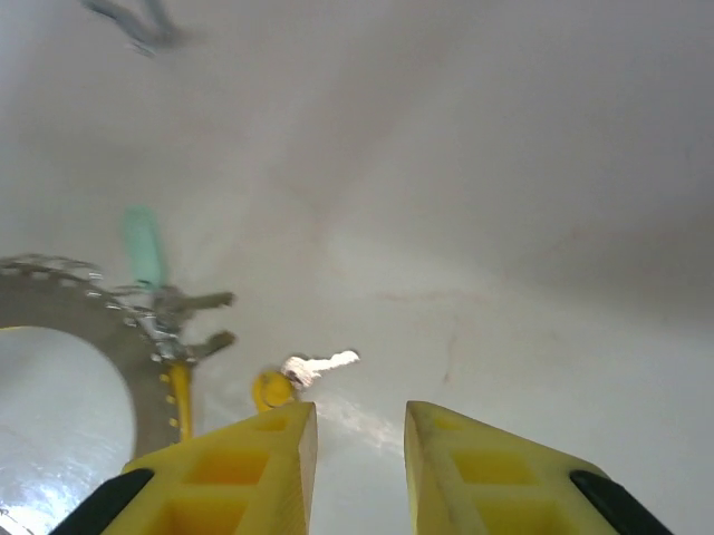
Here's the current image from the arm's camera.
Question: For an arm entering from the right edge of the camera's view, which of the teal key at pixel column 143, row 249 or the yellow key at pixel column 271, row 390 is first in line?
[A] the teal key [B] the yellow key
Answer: B

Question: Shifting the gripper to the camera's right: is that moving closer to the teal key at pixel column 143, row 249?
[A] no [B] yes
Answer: A

